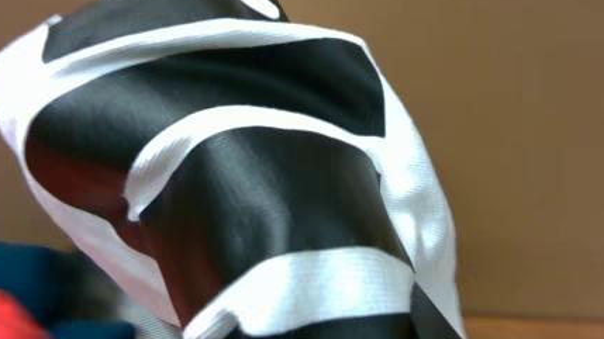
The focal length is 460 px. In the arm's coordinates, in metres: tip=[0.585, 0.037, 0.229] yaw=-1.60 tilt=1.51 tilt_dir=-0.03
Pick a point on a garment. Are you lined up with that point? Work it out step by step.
Garment: pixel (209, 131)
Spot straight below the gripper: (338, 293)
Gap right in the image ~ -0.026 m
Gap up in the image ~ 0.008 m
Image right, in the arm's axes = (cos(yaw), sin(yaw)) = (cos(-1.60), sin(-1.60)) = (-0.029, -1.000)
Image up, in the arm's axes = (-sin(yaw), cos(yaw)) = (1.000, -0.029)
Move = gap right * image right + gap up * image up = -0.026 * (-0.029, -1.000) + 0.008 * (1.000, -0.029) = (0.009, 0.026) m
Goal = tip + move = (0.585, 0.037) + (0.009, 0.026) = (0.594, 0.063) m
Length of the move = sqrt(0.009**2 + 0.026**2) = 0.028 m
Lined up (within 0.02 m)? 0.028 >= 0.02, so no
